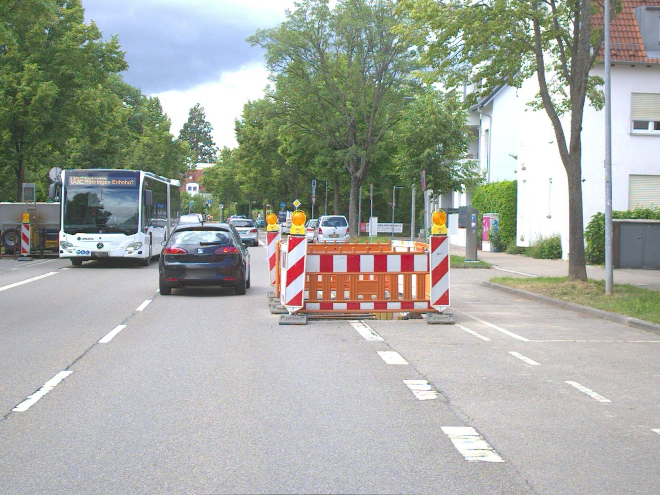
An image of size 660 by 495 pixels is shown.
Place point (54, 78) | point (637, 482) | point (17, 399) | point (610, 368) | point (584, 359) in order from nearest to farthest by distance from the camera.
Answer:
point (637, 482)
point (17, 399)
point (610, 368)
point (584, 359)
point (54, 78)

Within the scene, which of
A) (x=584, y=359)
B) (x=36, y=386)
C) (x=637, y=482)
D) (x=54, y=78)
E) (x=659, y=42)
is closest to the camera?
(x=637, y=482)

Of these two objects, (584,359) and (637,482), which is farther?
(584,359)

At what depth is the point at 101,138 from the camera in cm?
6202

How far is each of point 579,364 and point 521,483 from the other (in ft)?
23.5

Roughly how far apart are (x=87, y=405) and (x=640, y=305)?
13318 millimetres

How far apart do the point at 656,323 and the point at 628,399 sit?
808 cm

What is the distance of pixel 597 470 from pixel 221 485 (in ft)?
7.79

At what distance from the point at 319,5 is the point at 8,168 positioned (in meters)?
25.9

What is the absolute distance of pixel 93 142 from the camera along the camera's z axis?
203ft

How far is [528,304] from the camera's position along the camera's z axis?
25.9 m

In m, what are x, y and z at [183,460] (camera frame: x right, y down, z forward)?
(-0.93, 1.35, 8.95)

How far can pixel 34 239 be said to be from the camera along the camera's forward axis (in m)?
48.7

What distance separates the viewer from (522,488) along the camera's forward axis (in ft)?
27.1

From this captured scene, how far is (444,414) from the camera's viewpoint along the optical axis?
36.8 ft

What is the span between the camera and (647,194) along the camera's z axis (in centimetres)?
4692

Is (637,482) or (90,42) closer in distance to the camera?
(637,482)

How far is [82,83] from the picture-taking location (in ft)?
202

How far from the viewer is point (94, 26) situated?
5963 centimetres

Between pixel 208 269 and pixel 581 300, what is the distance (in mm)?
7132

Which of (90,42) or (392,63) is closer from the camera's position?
(90,42)

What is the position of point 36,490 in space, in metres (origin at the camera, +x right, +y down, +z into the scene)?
(-1.68, 1.38, 8.08)

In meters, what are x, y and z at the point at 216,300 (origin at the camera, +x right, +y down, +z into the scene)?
(-2.13, 1.00, 26.59)
